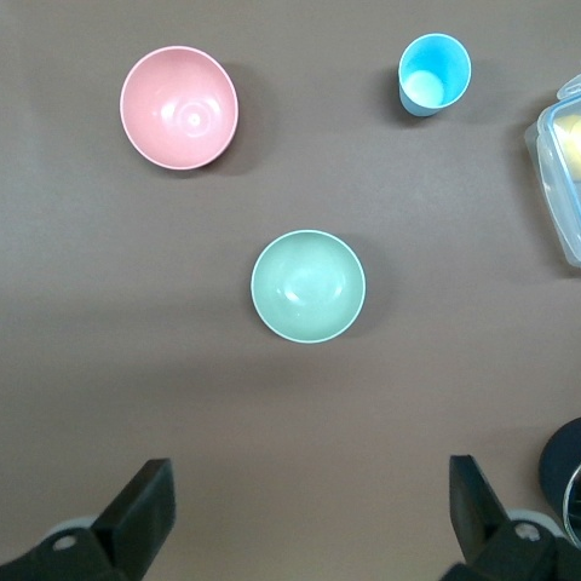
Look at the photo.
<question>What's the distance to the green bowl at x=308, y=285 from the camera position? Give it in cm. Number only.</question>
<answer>60.4</answer>
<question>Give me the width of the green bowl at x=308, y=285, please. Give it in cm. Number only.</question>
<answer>14.1</answer>
